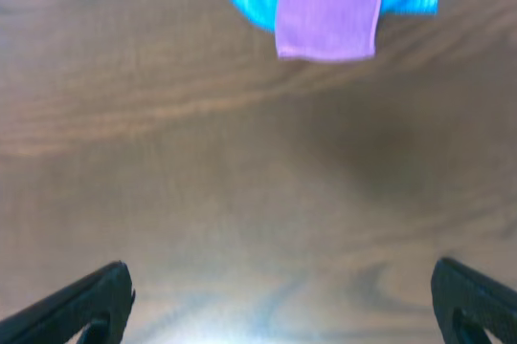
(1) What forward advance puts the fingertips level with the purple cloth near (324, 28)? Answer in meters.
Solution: 0.281 m forward.
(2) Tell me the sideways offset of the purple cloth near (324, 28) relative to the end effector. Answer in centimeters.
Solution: Something like 4.8 cm right.
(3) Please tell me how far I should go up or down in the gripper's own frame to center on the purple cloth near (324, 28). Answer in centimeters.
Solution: You'd move 7.3 cm up.
